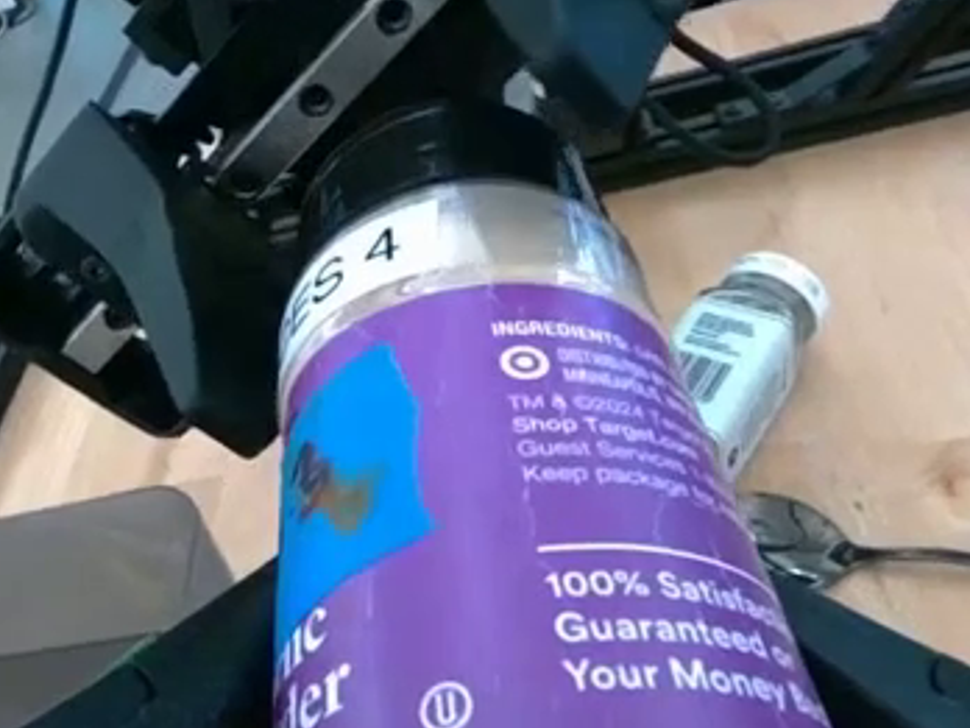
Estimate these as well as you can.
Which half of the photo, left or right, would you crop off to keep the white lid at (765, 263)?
left
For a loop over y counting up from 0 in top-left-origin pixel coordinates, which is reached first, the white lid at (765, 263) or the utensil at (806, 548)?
the white lid
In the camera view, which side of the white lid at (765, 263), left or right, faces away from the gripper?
right
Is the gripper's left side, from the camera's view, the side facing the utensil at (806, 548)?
no
